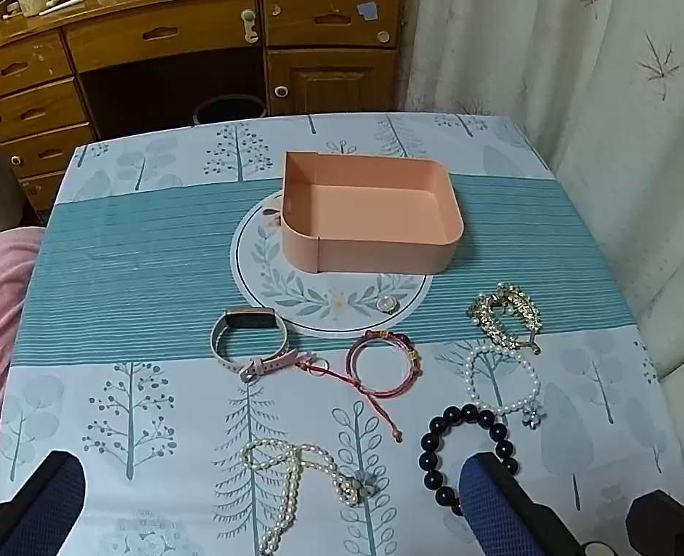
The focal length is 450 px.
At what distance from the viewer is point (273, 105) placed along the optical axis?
1.140 meters

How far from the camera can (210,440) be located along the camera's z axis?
1.064 feet

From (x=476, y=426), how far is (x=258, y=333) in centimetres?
20.6

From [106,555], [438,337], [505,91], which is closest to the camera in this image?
[106,555]

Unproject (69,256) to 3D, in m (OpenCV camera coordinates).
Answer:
(-0.297, -0.030, 0.428)

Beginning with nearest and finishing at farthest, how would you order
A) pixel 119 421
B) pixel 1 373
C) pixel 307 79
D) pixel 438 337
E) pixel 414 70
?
pixel 119 421 < pixel 438 337 < pixel 1 373 < pixel 414 70 < pixel 307 79

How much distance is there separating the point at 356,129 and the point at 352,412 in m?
0.391

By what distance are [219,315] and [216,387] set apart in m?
0.071

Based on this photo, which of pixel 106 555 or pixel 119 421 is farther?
pixel 119 421

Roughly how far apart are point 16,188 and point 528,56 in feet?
4.969

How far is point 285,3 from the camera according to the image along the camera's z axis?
3.004 feet

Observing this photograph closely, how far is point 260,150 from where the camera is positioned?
21.61 inches

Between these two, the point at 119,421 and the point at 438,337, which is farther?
the point at 438,337

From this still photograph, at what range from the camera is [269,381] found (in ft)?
1.180

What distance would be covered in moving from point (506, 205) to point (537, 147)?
21.9cm

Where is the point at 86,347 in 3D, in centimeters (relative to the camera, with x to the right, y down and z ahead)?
(-23.6, 6.1, 36.3)

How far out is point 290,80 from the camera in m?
1.083

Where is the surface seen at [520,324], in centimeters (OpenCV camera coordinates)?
(17.8, 4.1, 41.6)

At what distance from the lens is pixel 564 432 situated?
0.350 metres

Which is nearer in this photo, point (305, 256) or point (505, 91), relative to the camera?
point (305, 256)

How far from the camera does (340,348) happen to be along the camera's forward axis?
1.262ft

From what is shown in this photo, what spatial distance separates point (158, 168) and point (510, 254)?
0.431 meters

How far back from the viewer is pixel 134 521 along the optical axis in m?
0.276
